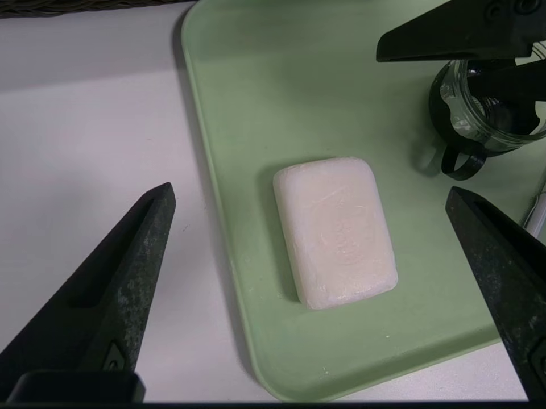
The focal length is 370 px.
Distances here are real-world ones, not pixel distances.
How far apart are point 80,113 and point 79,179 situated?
0.141ft

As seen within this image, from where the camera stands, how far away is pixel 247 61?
254 millimetres

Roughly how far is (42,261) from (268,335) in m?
0.14

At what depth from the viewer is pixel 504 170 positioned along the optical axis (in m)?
0.27

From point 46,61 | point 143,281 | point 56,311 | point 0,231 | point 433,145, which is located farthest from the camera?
point 433,145

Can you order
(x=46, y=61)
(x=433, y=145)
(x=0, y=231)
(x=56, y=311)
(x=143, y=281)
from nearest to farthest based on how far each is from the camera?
1. (x=56, y=311)
2. (x=143, y=281)
3. (x=0, y=231)
4. (x=46, y=61)
5. (x=433, y=145)

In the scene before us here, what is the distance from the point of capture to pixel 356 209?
0.22 meters

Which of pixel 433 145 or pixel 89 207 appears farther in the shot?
pixel 433 145

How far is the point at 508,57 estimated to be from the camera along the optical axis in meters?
0.14

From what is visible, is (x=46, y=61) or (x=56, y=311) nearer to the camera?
(x=56, y=311)

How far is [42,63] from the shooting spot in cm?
23.4

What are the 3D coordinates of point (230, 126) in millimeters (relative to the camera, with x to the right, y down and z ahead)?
(-28, -52, 243)

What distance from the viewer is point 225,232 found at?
0.23m

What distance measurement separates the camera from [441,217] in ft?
0.84

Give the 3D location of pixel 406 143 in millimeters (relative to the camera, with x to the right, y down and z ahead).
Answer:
(96, -44, 262)

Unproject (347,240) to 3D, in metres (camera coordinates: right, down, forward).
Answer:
(0.043, 0.021, 0.214)

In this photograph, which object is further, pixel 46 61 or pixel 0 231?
pixel 46 61

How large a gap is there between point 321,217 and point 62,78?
18.5 centimetres

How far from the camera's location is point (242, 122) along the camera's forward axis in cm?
24.5

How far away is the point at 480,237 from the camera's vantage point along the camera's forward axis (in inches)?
3.96

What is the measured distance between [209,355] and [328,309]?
0.256 feet

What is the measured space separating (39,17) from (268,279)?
22.4cm
